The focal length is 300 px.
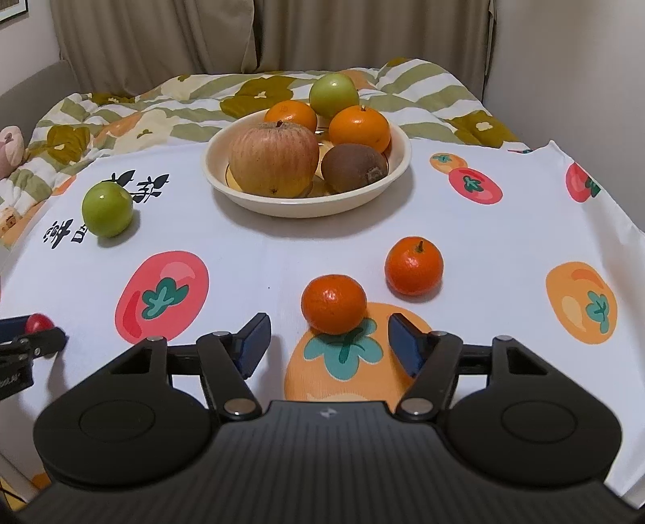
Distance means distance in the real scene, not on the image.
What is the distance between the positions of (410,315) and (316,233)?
9.6 cm

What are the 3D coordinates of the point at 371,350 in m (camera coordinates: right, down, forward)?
(0.026, 0.060, 0.167)

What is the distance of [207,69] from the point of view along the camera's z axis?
3.568ft

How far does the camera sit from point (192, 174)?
300 millimetres

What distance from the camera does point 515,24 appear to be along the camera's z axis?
755mm

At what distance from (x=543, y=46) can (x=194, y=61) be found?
143.6 cm

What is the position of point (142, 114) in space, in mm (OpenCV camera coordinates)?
(-663, -480, 854)

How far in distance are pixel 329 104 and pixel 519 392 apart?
0.303m

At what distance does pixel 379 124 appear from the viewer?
0.268m

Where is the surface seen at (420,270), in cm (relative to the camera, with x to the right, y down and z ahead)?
(5.8, 1.3, 17.8)

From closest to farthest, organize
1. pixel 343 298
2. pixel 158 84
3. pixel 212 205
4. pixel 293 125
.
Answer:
pixel 343 298 → pixel 293 125 → pixel 212 205 → pixel 158 84

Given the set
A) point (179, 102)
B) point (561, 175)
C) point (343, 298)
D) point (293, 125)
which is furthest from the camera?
point (179, 102)

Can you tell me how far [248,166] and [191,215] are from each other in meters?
0.083

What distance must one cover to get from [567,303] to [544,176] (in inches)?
7.77

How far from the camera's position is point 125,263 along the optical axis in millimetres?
215

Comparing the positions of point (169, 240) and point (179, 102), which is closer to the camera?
point (169, 240)

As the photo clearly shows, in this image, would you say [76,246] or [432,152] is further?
[432,152]

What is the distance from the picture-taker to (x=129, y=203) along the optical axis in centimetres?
23.2

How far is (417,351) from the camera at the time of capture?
0.100 m

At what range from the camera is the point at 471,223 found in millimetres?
240

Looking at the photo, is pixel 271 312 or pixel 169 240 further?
pixel 169 240

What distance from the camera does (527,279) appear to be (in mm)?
197

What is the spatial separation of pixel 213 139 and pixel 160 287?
0.533ft
